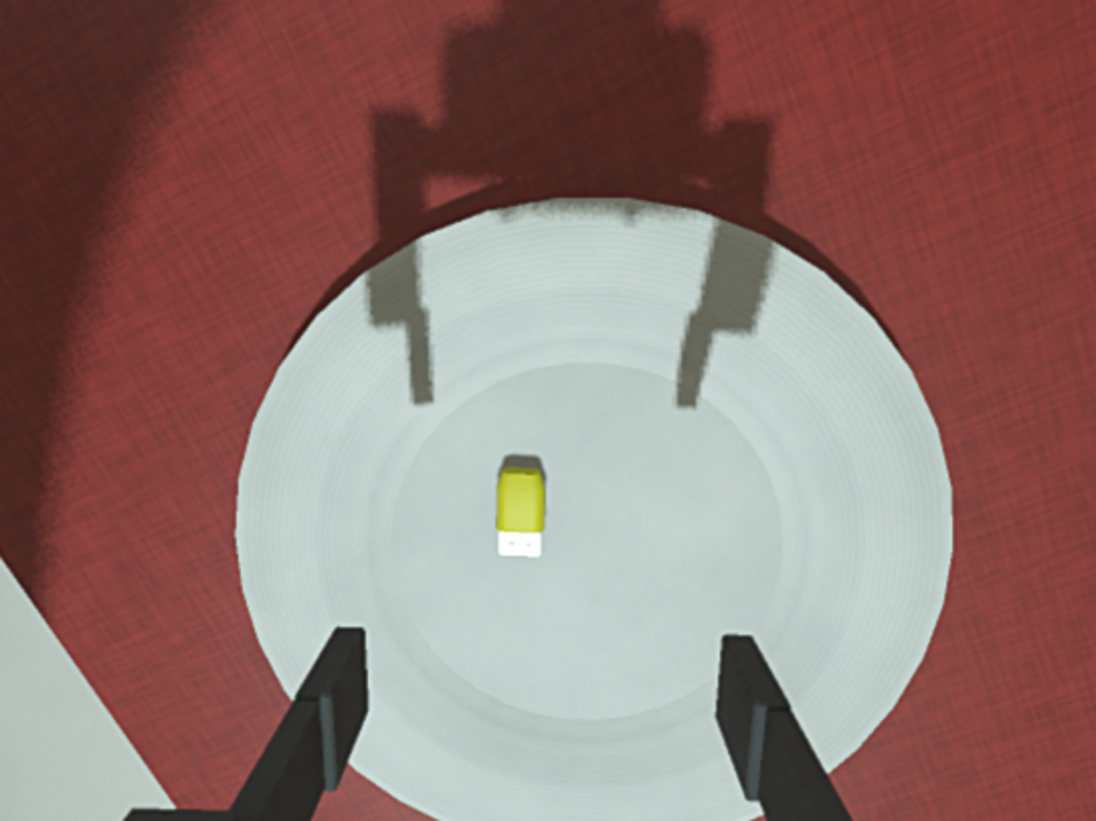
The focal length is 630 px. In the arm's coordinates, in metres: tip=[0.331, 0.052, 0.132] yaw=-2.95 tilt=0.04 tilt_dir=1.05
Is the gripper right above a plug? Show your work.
Plug: at (520, 510)
Going straight down, the gripper lands at: (550, 513)
Offset right in the picture ~ -0.010 m
Offset up in the picture ~ 0.005 m
Picture right, in the arm's axes = (cos(yaw), sin(yaw)) = (cos(-2.95), sin(-2.95)) = (-0.982, -0.190)
Picture up, in the arm's axes = (-sin(yaw), cos(yaw)) = (0.190, -0.982)
Move = offset right * picture right + offset up * picture up = -0.010 * (-0.982, -0.190) + 0.005 * (0.190, -0.982) = (0.011, -0.003) m
Goal = tip + move = (0.331, 0.052) + (0.011, -0.003) = (0.342, 0.049) m
Distance to move = sqrt(0.011**2 + (-0.003)**2) = 0.011 m
Lined up (within 0.02 m)? 0.011 < 0.02, so yes
